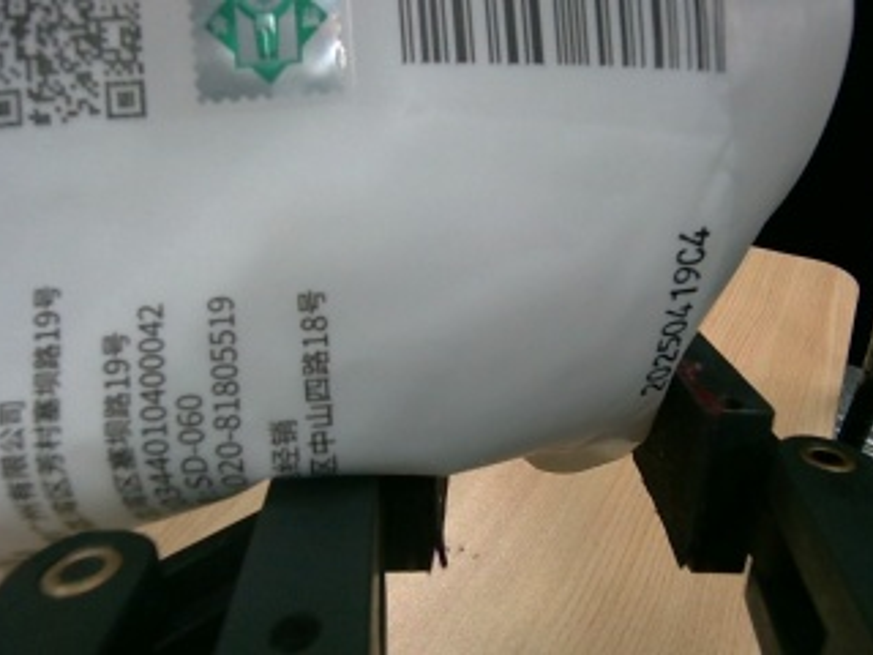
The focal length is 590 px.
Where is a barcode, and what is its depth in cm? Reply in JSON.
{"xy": [661, 34], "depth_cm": 5.8}
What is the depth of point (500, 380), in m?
0.06
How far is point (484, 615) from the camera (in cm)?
18.1
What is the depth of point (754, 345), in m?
0.29
